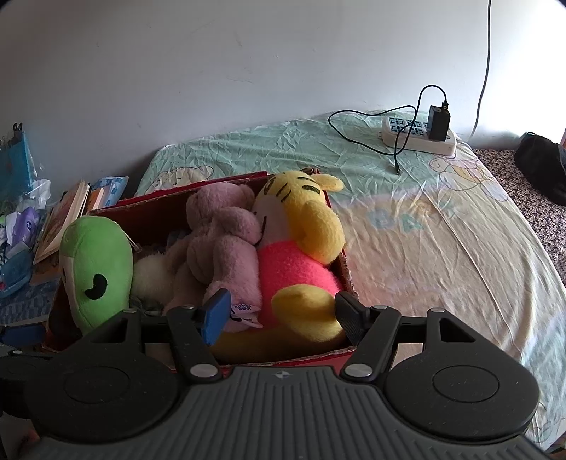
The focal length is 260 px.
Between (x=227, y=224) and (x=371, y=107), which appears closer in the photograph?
(x=227, y=224)

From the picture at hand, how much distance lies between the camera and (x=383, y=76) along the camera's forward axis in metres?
0.55

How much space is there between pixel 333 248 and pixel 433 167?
15.71 inches

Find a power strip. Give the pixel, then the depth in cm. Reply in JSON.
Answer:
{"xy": [417, 136], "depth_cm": 47.8}

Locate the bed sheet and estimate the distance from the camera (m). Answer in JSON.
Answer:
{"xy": [424, 230], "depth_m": 0.365}

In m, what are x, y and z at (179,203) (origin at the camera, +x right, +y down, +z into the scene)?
(-0.118, -0.030, 0.285)

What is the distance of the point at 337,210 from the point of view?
413 millimetres

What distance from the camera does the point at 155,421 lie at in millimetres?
37

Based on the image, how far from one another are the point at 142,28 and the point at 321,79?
448mm

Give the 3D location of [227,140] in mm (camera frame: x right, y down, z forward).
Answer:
(-134, -214, 602)

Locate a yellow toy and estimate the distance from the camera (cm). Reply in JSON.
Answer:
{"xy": [301, 247], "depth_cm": 20.1}

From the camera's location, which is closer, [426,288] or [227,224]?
[227,224]

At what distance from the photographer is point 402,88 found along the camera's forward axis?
1.901 feet

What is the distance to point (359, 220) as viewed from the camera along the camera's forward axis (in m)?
0.39

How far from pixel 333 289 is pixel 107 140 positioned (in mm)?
724

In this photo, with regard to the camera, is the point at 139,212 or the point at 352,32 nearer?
the point at 139,212

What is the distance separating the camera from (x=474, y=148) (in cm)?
71.1

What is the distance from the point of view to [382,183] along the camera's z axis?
443mm

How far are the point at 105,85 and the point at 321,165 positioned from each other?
571 millimetres

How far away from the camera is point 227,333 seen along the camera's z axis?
0.19 meters
